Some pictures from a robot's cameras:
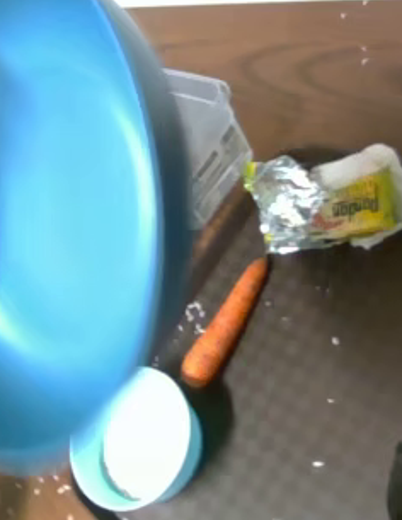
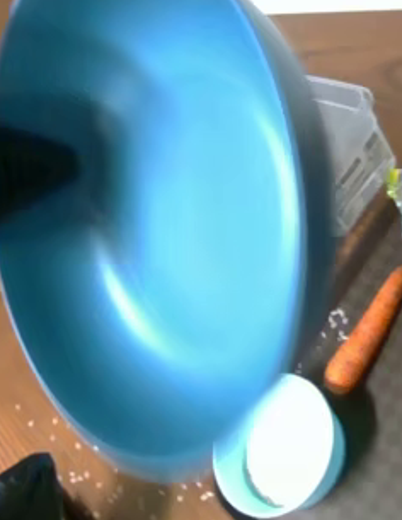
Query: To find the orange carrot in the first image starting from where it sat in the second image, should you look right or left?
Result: left
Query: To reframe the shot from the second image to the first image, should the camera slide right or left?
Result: right
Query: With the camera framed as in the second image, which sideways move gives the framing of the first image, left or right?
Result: right
